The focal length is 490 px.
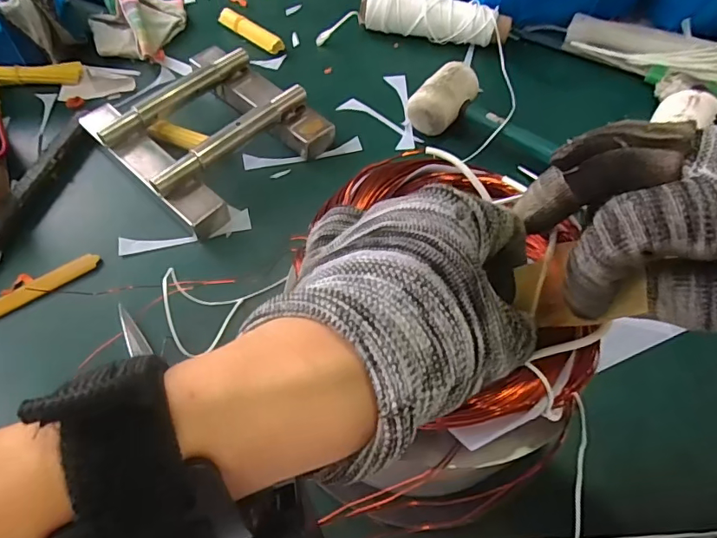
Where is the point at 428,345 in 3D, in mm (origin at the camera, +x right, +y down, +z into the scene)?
(17, 19, 122)

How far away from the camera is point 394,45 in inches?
23.40

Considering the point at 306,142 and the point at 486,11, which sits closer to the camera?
the point at 306,142

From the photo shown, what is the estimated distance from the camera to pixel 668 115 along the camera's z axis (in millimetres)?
471

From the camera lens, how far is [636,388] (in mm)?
379

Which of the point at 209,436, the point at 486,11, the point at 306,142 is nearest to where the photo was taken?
the point at 209,436

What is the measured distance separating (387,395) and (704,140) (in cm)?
13.8

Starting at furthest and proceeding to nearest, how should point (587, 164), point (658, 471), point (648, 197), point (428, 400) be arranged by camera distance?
point (658, 471) → point (587, 164) → point (648, 197) → point (428, 400)

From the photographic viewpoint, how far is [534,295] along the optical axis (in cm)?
21.1

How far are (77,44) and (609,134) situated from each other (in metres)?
0.618

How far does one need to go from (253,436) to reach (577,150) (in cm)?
15.1

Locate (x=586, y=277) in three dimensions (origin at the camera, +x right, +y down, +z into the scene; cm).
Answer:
(7.6, 0.3, 17.0)

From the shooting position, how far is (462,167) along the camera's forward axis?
233 mm

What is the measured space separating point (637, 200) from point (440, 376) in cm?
8.7

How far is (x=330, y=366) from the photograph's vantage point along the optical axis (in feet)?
0.363

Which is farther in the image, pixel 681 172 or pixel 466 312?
pixel 681 172

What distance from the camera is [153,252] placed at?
42.2 centimetres

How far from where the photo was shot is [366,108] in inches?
20.74

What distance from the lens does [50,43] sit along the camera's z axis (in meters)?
0.549

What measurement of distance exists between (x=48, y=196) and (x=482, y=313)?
461 mm

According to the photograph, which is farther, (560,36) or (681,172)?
(560,36)

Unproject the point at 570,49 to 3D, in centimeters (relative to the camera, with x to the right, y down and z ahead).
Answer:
(24.6, -25.6, 59.1)
